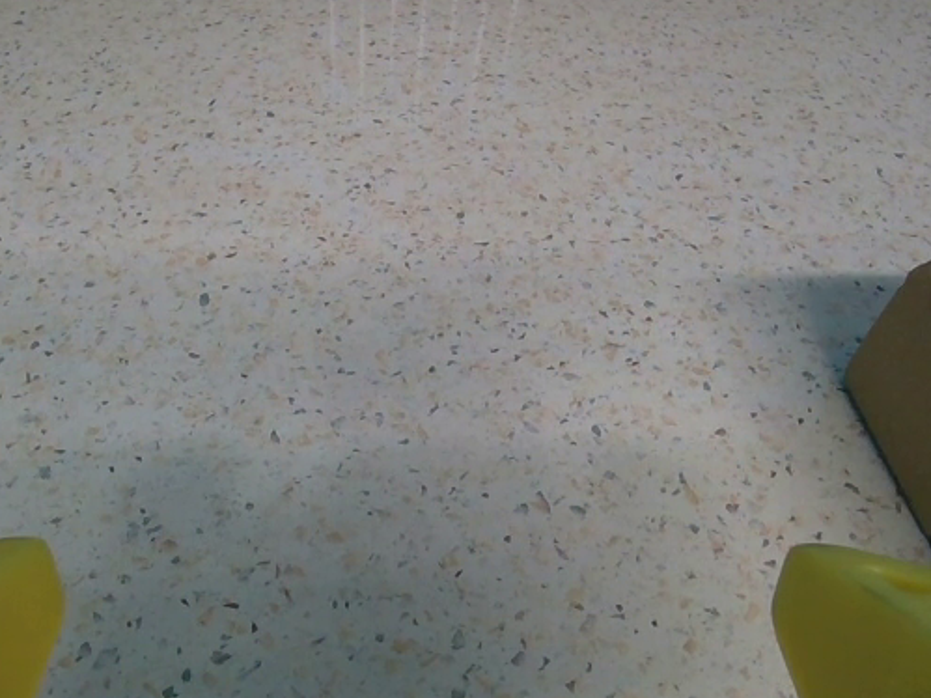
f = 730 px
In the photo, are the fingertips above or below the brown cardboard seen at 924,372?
Below
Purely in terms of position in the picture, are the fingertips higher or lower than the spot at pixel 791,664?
Higher
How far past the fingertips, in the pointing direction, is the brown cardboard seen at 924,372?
3.6 in
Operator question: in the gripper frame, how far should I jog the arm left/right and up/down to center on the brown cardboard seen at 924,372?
Right 5.1 in; down 0.9 in
